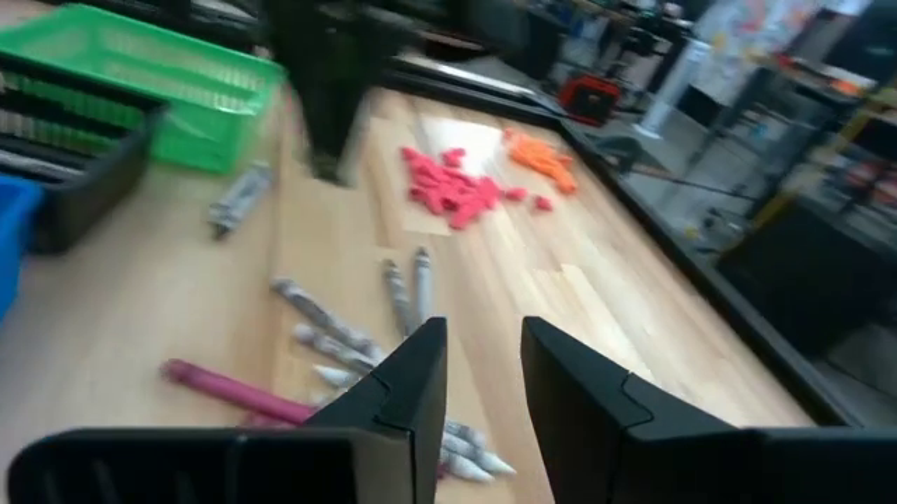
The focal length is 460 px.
**In order to align with the silvery crayon at (351, 336), should the arm translate left or right? Format: JSON**
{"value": "left"}

**Break down the path from the hand to the green tray at (219, 84) into its three gripper-frame parts. (in centimetres) Format: JSON Positive means right and down and forward.**
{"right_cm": -20, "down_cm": -6, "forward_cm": 31}

**Distance of the silvery crayon at (351, 336) from the lens in centimetres? Format: JSON**
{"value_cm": 25}

**whats the distance gripper tips -> the grey crayon at (390, 270)
(in centimetres) Format: JSON**
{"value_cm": 20}

**Is the gripper going to be short of the black tray at (79, 123) even after moving 30 centimetres in the direction it points? Format: JSON**
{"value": false}

